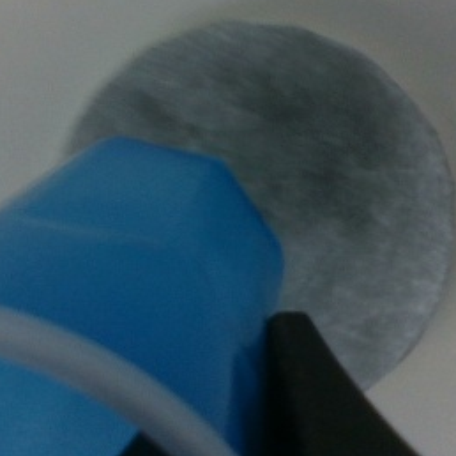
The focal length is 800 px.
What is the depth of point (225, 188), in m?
0.178
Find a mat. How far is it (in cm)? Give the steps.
Position in the image: (334, 186)
Endpoints: (148, 49), (442, 284)
Size in pixels = √((442 - 148)² + (284 - 49)²) = 376 px
Real size ≈ 8.5 cm
Distance from the camera = focal length × real size / size in pixels = 800 × 8.5 / 376 = 18.1 cm
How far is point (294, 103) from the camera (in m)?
0.179
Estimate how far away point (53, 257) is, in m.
0.141
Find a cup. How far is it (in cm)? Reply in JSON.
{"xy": [87, 310], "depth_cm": 12.7}
